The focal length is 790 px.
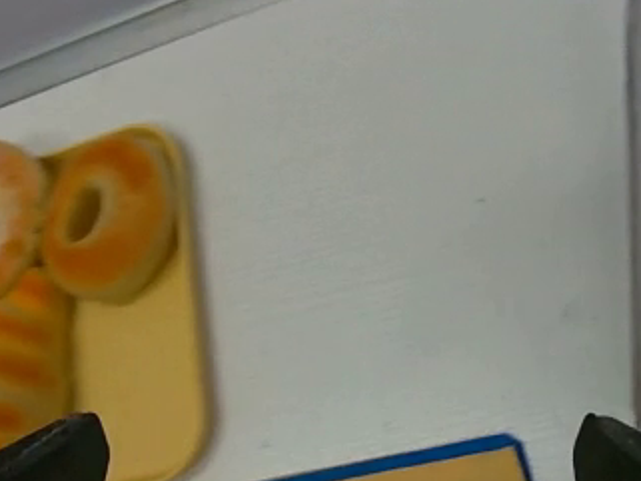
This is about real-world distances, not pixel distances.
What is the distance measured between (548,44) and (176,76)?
0.226 meters

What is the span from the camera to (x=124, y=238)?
17.35 inches

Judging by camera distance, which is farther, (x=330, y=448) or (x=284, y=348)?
(x=284, y=348)

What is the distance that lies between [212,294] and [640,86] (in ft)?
0.826

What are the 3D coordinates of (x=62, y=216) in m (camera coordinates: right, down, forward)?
(-0.148, -0.013, 0.460)

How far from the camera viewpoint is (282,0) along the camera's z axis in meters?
0.499

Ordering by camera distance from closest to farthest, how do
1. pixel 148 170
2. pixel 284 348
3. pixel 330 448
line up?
pixel 330 448, pixel 284 348, pixel 148 170

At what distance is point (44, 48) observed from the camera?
56.5 centimetres

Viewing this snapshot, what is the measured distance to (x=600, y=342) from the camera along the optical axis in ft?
1.206

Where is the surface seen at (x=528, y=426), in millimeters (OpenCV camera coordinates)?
(99, 88, 366)

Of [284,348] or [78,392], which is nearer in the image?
[284,348]

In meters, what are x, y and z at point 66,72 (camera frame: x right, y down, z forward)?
(-0.173, -0.113, 0.552)

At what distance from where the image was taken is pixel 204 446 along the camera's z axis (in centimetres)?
42.0

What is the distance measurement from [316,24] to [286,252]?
0.142 meters

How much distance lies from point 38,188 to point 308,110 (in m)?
0.169

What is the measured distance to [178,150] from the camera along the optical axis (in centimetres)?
48.7

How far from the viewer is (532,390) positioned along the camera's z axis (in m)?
0.371

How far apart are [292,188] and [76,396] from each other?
175 mm

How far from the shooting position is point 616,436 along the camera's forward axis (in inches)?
4.84

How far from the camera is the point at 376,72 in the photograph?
1.504 feet

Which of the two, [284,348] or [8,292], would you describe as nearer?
[284,348]

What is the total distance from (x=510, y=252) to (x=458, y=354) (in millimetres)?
58

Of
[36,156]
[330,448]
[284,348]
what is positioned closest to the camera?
[330,448]
